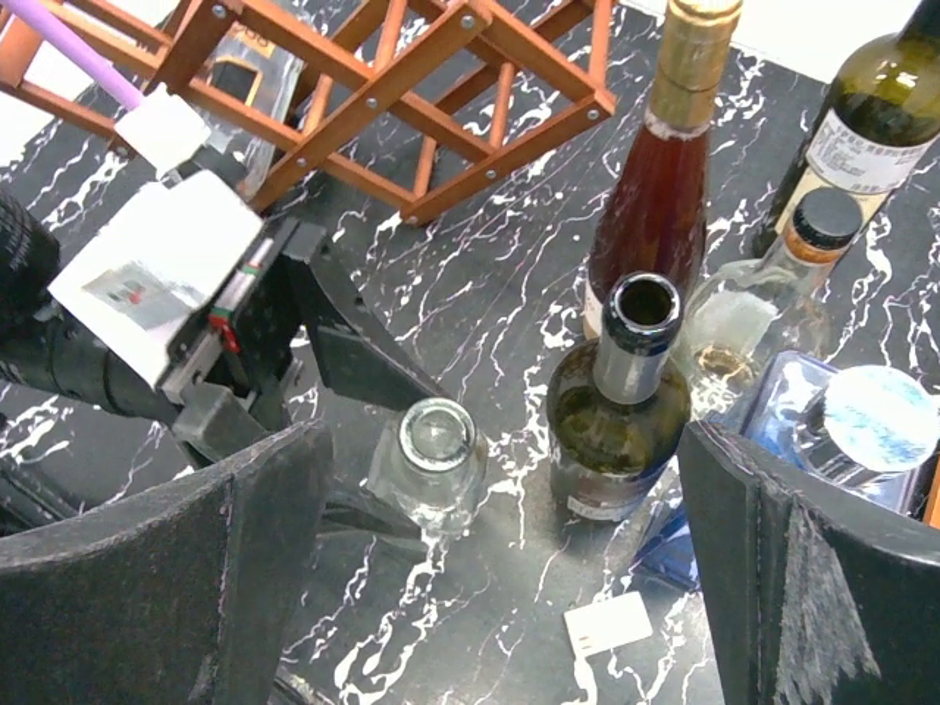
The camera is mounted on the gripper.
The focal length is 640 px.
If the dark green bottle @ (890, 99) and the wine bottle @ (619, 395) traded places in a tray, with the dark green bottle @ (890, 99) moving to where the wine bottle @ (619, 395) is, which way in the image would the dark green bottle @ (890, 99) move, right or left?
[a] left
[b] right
[a] left
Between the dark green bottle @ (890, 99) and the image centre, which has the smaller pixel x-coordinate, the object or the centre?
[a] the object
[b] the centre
[b] the centre
